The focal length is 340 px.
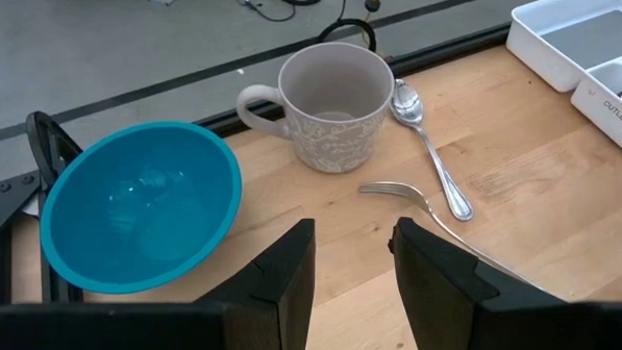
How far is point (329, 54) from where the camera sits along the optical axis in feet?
1.07

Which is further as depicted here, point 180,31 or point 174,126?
point 180,31

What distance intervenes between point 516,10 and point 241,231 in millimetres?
435

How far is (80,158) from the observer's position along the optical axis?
29.0 centimetres

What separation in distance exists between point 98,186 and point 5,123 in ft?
5.70

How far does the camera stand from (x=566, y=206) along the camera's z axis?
1.082 feet

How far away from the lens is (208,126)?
1.223 ft

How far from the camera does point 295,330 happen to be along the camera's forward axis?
7.3 centimetres

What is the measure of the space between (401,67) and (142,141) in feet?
1.01

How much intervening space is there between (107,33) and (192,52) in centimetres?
52.7

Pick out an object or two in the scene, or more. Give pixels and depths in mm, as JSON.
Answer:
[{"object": "fork", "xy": [403, 190], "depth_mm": 339}, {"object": "blue bowl", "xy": [142, 207], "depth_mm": 320}]

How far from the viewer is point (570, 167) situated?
0.35m

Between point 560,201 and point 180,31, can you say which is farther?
point 180,31

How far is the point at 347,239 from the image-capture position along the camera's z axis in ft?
1.04

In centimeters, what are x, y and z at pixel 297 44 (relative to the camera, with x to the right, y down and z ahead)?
(-7.1, -69.4, 179.7)

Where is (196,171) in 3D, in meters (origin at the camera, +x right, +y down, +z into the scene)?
(-0.107, -0.003, 0.319)

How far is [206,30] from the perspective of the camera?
1878 mm

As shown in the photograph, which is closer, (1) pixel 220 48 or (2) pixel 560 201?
(2) pixel 560 201
